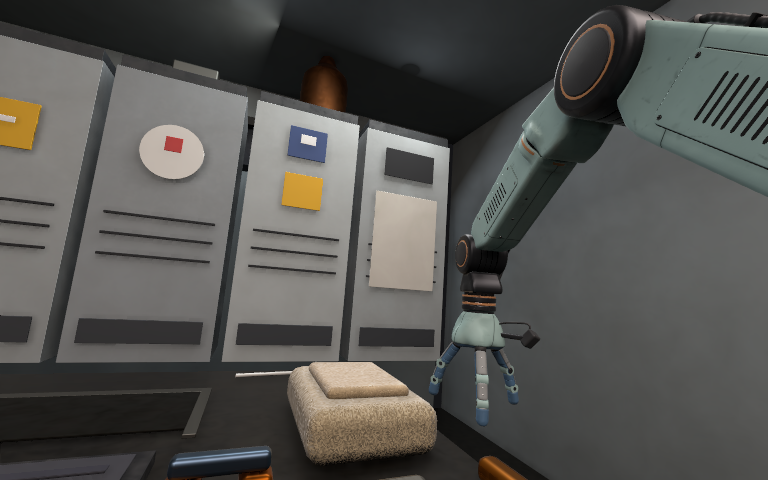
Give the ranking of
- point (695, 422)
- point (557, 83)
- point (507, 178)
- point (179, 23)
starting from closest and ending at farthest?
point (557, 83) < point (507, 178) < point (695, 422) < point (179, 23)

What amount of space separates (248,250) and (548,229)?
6.570 ft

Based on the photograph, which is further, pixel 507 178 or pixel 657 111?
pixel 507 178

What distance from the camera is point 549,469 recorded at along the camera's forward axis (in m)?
2.192

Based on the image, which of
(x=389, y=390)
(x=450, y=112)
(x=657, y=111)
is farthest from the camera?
(x=450, y=112)

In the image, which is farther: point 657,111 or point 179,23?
point 179,23

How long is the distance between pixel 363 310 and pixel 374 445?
3.656ft

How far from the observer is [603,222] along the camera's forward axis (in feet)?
6.743

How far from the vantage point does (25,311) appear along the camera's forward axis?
1351 millimetres

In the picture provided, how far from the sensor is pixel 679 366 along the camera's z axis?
1614 mm

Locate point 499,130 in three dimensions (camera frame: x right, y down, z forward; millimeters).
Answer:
(1051, -996, 3090)

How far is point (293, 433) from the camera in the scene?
885mm

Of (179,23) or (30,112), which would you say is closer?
(30,112)

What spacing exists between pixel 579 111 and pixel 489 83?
2.665 metres

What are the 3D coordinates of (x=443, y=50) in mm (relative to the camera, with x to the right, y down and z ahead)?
(413, -1317, 2360)

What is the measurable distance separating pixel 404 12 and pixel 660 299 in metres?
2.141

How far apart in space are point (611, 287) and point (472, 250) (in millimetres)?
1820

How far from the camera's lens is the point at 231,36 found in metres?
2.377

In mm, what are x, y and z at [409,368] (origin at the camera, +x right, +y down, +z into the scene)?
(243, 1223, 3233)

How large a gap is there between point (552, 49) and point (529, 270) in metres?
1.532

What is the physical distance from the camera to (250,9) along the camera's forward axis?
6.980 feet

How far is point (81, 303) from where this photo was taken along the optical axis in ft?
4.653

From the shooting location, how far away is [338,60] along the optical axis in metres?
2.545
